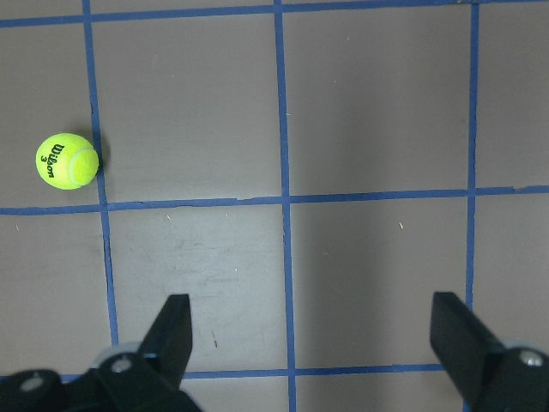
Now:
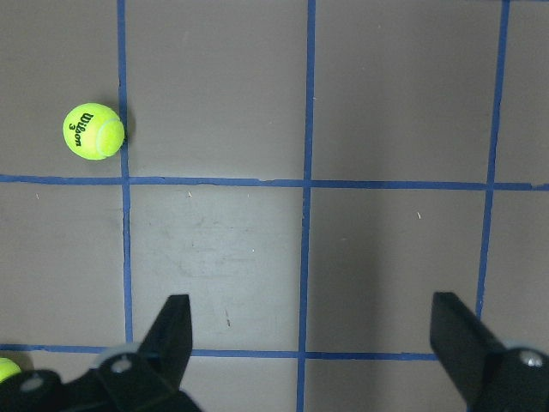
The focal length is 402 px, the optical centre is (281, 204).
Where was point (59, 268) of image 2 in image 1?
[43, 298]
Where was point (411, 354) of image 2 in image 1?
[402, 366]
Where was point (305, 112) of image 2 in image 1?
[279, 129]
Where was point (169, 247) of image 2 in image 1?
[151, 271]
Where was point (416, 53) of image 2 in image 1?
[387, 62]
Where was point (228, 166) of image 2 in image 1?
[205, 186]
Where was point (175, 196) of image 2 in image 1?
[154, 219]
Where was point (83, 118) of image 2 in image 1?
[54, 150]
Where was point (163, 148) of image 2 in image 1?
[139, 173]
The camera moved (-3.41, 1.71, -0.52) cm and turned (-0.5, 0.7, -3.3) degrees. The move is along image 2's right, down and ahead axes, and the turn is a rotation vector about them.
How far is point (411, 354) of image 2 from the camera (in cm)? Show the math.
In image 1: (402, 366)
Lens distortion: small
Without the rotation = (402, 366) rotated by (0.5, -0.7, 3.3) degrees = (387, 368)
Parallax in x = 387 − 411 = -24 px
Pixels from centre = 387 − 281 = 106 px
Depth = (focal length × move right − pixels from centre × move ahead) / parallax = (402 × (-3.41) − 106 × (-0.52)) / (-24) = (-1370.82 − (-55.12)) / (-24) = -1315.7 / (-24) = 54.8 cm
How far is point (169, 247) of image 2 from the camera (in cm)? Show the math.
In image 1: (151, 271)
Lens distortion: small
Without the rotation = (151, 271) rotated by (0.5, -0.7, 3.3) degrees = (142, 260)
Parallax in x = 142 − 169 = -27 px
Pixels from centre = 142 − 281 = -139 px
Depth = (focal length × move right − pixels from centre × move ahead) / parallax = (402 × (-3.41) − (-139) × (-0.52)) / (-27) = (-1370.82 − 72.28) / (-27) = -1443.1 / (-27) = 53.4 cm
